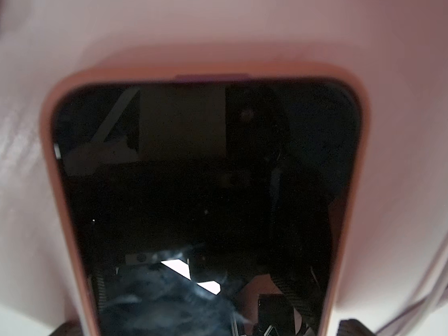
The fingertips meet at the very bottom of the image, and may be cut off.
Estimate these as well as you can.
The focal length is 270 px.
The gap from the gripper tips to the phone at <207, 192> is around 51 mm.
